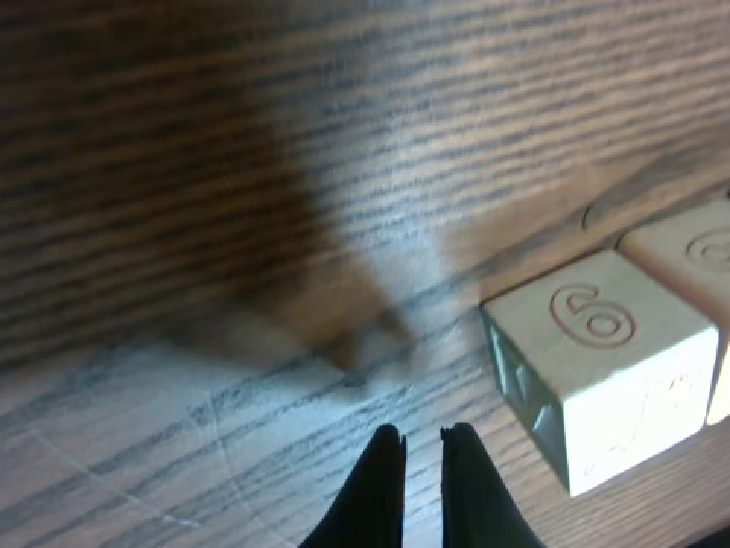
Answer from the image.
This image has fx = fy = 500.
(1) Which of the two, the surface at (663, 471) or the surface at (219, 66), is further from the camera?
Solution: The surface at (663, 471).
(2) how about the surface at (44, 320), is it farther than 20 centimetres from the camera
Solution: No.
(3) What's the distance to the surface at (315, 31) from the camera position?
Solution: 6.6 centimetres.
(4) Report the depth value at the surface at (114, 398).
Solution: 8.8 centimetres.
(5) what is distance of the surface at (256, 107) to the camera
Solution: 6.9 centimetres.
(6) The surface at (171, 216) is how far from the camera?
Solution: 7.4 centimetres.
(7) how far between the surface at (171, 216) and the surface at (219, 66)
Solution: 2.2 centimetres.
